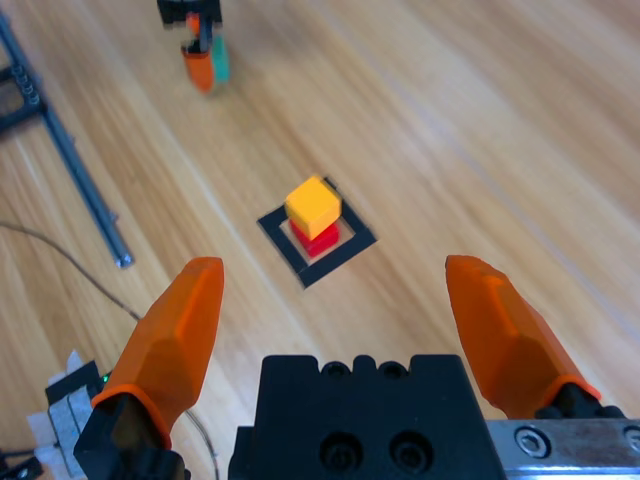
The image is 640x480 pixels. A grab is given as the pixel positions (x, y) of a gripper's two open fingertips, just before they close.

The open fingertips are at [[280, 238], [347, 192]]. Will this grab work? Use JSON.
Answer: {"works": true}

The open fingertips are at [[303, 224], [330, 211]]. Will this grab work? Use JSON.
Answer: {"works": false, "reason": "too_narrow"}

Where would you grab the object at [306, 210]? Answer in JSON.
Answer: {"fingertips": [[282, 232], [341, 193]]}

